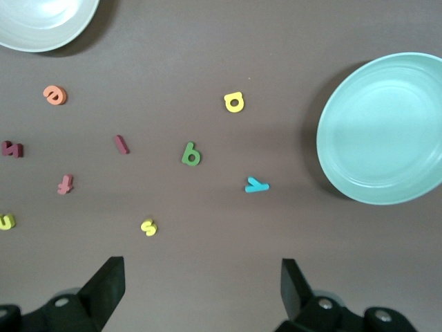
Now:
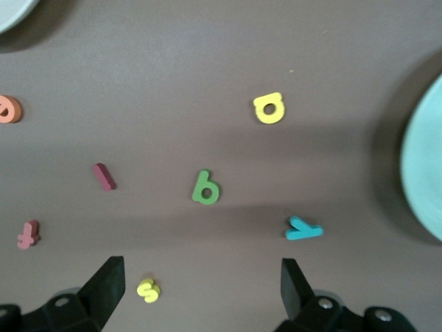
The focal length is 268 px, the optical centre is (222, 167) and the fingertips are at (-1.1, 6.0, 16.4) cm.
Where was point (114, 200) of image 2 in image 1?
[127, 162]
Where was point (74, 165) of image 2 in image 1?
[101, 136]
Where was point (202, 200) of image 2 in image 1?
[188, 163]
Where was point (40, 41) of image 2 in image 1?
[83, 50]
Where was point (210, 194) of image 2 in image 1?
[194, 159]
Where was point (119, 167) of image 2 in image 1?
[132, 138]
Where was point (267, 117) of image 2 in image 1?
[232, 108]
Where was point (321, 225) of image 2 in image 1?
[268, 183]
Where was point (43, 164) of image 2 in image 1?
[79, 134]
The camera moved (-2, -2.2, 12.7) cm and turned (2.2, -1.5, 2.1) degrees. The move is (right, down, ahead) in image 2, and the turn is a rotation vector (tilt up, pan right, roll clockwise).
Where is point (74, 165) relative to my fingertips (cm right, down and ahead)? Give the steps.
Match in image 1: (101, 136)
Lens distortion: small
With the camera's turn undone = (101, 136) rotated by (-2.2, 1.5, -2.1) degrees = (109, 151)
Shift in x = 109 − 74 = 35 px
Pixels from centre = 109 − 222 = -113 px
Depth = (focal length × move right − pixels from centre × move ahead) ÷ shift = (268 × (-2) − (-113) × 12.7) ÷ 35 = (-536 − (-1435.1)) ÷ 35 = 899.1 ÷ 35 = 25.7 cm
Right of the camera ≈ -14.3 cm
Down from the camera ≈ -0.1 cm
Offset = (right, down, depth) − fingertips = (-14.3, -0.1, 25.7) − (-1.1, 6.0, 16.4) = (-13.2, -6.1, 9.3) cm
Between the fingers? no
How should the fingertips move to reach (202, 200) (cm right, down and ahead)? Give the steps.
Match in image 1: (188, 163)
Lens distortion: small
With the camera's turn undone = (188, 163) rotated by (-2.2, 1.5, -2.1) degrees = (195, 174)
Shift in y = 174 − 200 = -26 px
Pixels from centre = 174 − 167 = 7 px
Depth = (focal length × move down − pixels from centre × move ahead) ÷ shift = (268 × (-2.2) − 7 × 12.7) ÷ (-26) = (-589.6 − 88.9) ÷ (-26) = -678.5 ÷ (-26) = 26.1 cm
Right of the camera = (x − centre x) × depth ÷ focal length = (202 − 222) × 26.1 ÷ 268 = -1.9 cm
Down from the camera = (y − centre y) × depth ÷ focal length = (200 − 167) × 26.1 ÷ 268 = 3.2 cm
Offset = (right, down, depth) − fingertips = (-1.9, 3.2, 26.1) − (-1.1, 6.0, 16.4) = (-0.8, -2.8, 9.7) cm
Between the fingers? no
